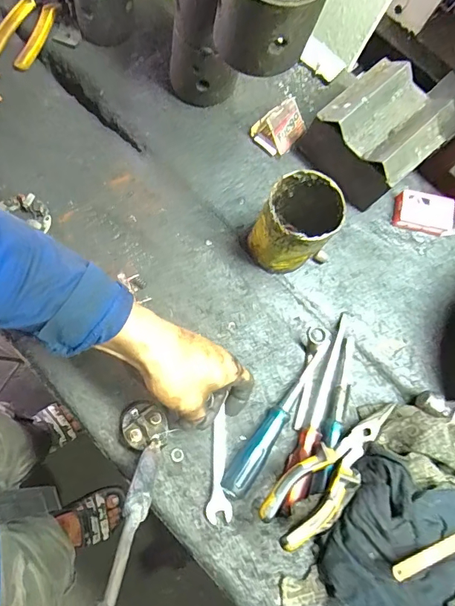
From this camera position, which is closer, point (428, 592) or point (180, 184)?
point (428, 592)

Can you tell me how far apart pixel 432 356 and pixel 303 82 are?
39.5 centimetres

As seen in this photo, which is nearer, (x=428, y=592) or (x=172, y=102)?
(x=428, y=592)

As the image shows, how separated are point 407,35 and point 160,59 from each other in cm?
67.0

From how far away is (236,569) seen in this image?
442 millimetres

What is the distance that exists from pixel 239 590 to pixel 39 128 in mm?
592

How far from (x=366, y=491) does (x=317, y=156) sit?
0.372 metres

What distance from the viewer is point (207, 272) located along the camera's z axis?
517 mm

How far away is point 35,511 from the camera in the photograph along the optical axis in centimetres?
46.5

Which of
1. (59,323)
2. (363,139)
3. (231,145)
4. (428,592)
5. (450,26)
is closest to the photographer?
(59,323)

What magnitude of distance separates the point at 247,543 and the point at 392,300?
1.063ft

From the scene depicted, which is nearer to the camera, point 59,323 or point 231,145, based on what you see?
point 59,323

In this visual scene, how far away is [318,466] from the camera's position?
1.442 ft

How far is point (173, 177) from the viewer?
0.537 m

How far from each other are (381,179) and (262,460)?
0.337 metres

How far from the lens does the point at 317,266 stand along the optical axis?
1.769ft

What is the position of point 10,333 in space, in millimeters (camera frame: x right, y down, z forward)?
(-259, 37, 473)

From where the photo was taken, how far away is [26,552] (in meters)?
0.569

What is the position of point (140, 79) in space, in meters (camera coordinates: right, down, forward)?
(-0.120, -0.306, 0.560)

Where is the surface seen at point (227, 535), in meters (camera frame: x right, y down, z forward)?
(-0.003, 0.242, 0.448)

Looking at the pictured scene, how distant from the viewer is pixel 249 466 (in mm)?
449

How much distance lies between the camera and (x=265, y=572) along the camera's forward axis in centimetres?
44.5

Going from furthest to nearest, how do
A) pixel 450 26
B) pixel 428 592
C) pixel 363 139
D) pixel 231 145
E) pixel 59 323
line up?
pixel 450 26, pixel 231 145, pixel 363 139, pixel 428 592, pixel 59 323
